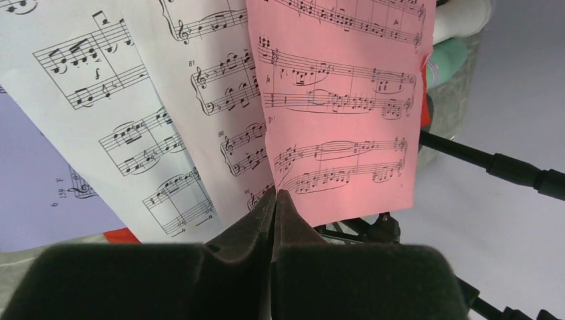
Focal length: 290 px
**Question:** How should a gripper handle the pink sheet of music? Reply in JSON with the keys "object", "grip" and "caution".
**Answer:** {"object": "pink sheet of music", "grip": "pinch it lightly by an edge", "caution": "move slowly so the paper does not crease or tear"}

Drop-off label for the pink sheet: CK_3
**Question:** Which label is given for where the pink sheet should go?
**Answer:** CK_3

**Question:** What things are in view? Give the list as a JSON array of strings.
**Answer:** ["pink sheet of music", "white sheets of music", "bluish-purple sheet of music", "black rod", "white object", "green object", "dark gripper"]

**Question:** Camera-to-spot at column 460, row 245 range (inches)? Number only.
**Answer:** 16.9

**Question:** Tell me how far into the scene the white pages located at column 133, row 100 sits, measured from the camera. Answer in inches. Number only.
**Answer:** 5.9

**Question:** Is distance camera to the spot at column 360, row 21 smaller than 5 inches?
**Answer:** No

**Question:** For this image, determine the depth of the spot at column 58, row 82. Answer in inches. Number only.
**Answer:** 5.1

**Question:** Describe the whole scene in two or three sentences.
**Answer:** Several sheets of printed music in white, pink and a bluish purple are spread out and partly overlap. A black rod with thicker sections runs along the right side, near a white object and a green object at the top right. The dark gripper reaches in from the bottom edge, with its tip over the paper.

